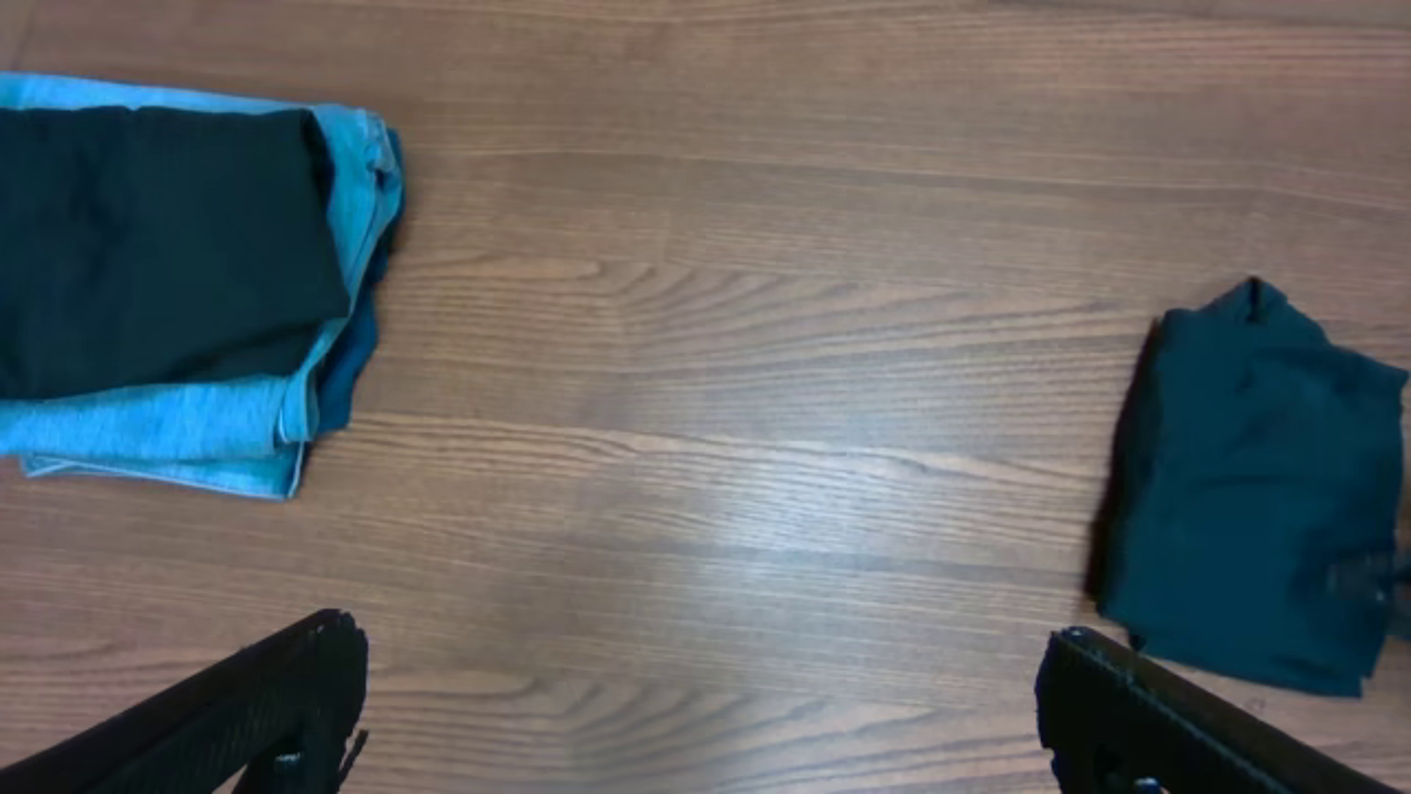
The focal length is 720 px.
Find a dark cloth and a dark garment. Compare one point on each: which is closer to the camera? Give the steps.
Dark cloth: at (1257, 464), depth ≈ 46.0 cm
Dark garment: at (173, 283), depth ≈ 39.5 cm
Comparison: 39.5 < 46.0
Closer: dark garment
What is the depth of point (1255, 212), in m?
0.534
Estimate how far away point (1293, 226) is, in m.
0.532
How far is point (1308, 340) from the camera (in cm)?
48.1
